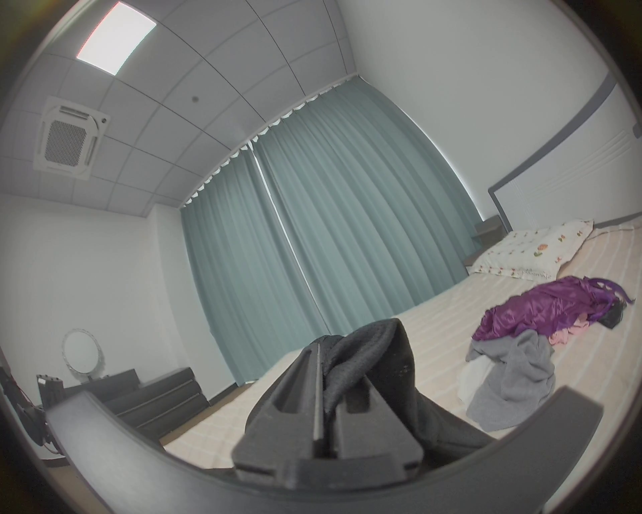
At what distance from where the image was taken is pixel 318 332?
1.558m

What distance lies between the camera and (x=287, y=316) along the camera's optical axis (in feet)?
5.449

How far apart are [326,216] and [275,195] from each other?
0.634 metres

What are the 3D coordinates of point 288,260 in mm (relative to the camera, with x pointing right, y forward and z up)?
(-311, 1676, -33)

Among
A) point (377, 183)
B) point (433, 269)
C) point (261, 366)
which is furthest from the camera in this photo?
point (261, 366)

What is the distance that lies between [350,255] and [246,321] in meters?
1.379

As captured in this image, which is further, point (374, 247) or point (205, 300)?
point (205, 300)

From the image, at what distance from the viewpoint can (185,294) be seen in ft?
6.354

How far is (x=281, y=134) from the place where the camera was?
179.9cm

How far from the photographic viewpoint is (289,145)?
175.3 centimetres

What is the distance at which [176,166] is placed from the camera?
1.683 metres

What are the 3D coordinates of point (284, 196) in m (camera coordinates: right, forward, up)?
(-0.372, 1.723, 0.627)

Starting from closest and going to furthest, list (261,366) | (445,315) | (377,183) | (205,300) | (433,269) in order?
1. (445,315)
2. (433,269)
3. (377,183)
4. (261,366)
5. (205,300)

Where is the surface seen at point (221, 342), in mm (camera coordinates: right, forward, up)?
(-1324, 1973, -1131)

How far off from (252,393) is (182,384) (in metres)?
1.482

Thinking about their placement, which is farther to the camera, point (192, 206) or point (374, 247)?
point (192, 206)

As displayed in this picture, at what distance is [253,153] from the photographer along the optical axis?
190.6 centimetres

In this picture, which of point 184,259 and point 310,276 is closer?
point 310,276

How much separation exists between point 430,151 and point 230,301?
8.815 ft

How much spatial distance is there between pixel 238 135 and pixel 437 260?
103.65 inches

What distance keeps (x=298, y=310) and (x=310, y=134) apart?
1.879m

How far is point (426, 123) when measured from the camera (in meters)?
1.180
